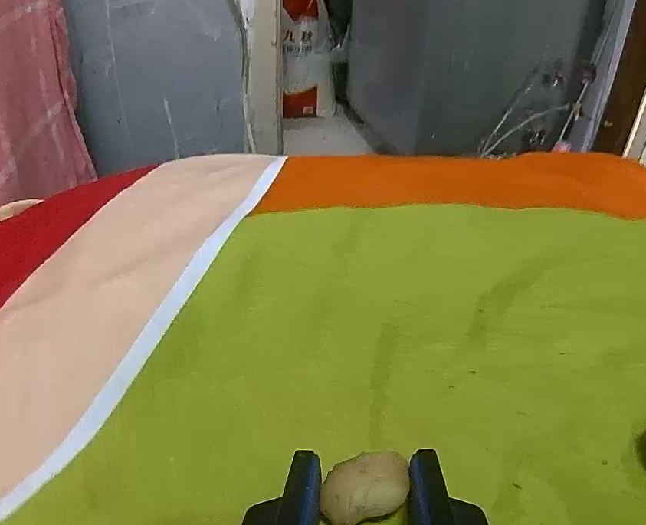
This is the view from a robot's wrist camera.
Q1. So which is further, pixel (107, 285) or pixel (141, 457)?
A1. pixel (107, 285)

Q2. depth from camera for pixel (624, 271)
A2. 18.0 cm

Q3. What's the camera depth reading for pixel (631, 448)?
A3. 11.5 cm

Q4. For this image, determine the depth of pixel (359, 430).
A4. 12.3 cm

